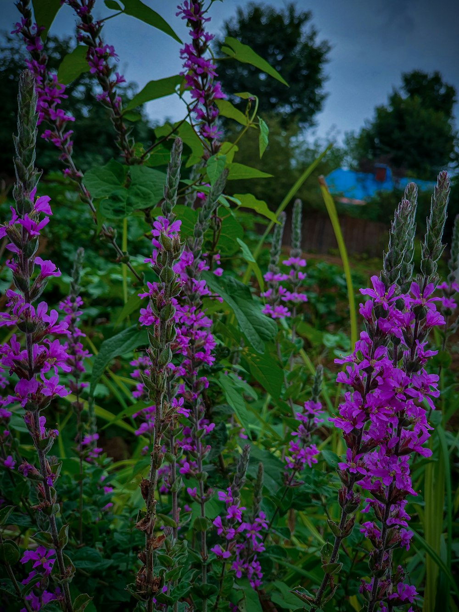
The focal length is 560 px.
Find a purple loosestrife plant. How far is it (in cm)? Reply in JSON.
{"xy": [184, 348], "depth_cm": 59.6}
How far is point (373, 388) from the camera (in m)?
0.557
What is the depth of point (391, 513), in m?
0.571
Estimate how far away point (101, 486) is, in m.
0.680
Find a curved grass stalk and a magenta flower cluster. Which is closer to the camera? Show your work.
Curved grass stalk: at (343, 257), depth ≈ 76.5 cm
Magenta flower cluster: at (386, 420), depth ≈ 55.3 cm
Depths: 55.3 < 76.5
Answer: magenta flower cluster
